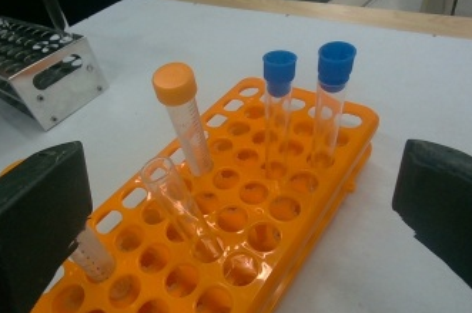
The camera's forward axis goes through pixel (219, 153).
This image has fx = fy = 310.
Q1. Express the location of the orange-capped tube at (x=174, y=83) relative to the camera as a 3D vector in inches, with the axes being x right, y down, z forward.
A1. [-0.8, -1.3, 5.8]

